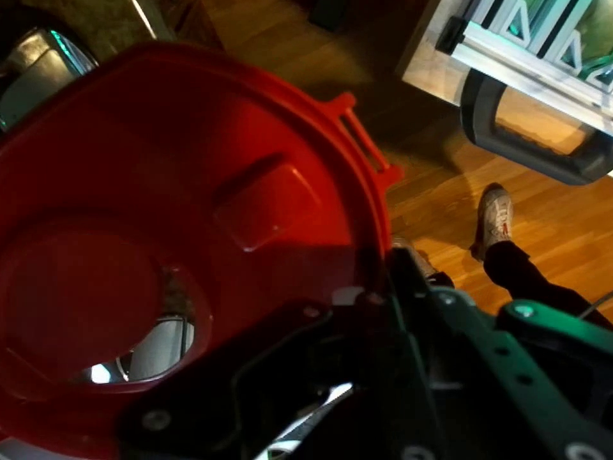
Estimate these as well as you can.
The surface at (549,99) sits 54 cm from the camera.
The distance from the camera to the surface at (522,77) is 52 cm.
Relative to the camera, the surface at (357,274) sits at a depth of 17 cm.
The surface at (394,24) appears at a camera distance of 123 cm.
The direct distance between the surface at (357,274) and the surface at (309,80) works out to 117 cm.
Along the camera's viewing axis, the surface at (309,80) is 126 cm out.
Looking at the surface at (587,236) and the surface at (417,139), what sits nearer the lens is the surface at (417,139).
